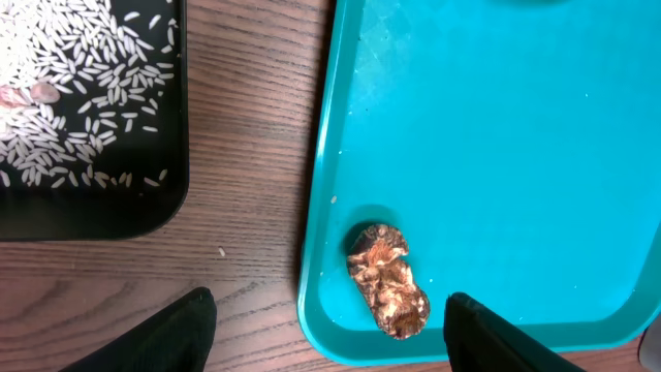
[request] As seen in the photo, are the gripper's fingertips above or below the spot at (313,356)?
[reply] Above
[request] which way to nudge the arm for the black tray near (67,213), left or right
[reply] Left
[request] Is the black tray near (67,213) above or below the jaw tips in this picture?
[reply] Above
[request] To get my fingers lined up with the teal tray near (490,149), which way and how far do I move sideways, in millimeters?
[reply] 99 millimeters to the right
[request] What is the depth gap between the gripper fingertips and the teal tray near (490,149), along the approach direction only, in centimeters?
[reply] 12.6 centimeters
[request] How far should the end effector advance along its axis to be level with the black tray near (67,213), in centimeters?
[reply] 5.3 centimeters
